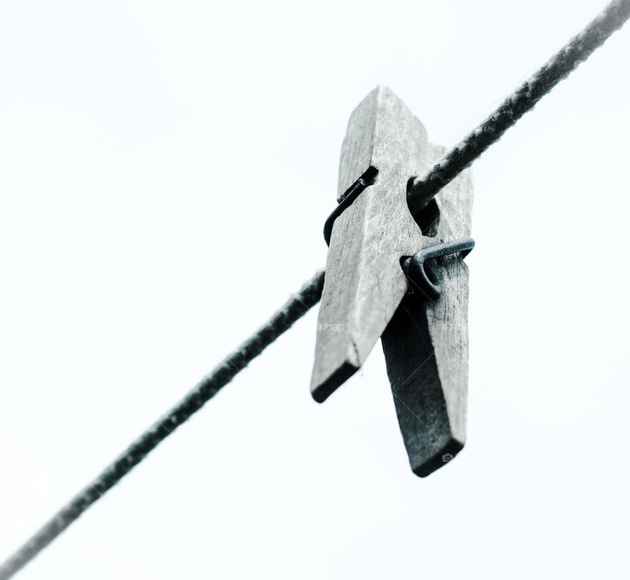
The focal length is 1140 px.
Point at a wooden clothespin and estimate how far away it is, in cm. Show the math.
Position in the image: (398, 281)
Edge pixels: (377, 89), (419, 475)
Span in pixels = sqrt((419 - 377)^2 + (475 - 89)^2) = 388 px
Actual span ≈ 7.2 cm
Depth = focal length * actual span / span in pixels = 1140 * 7.2 / 388 = 21.2 cm
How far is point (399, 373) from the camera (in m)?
0.211
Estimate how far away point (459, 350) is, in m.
0.211
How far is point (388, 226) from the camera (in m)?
0.213
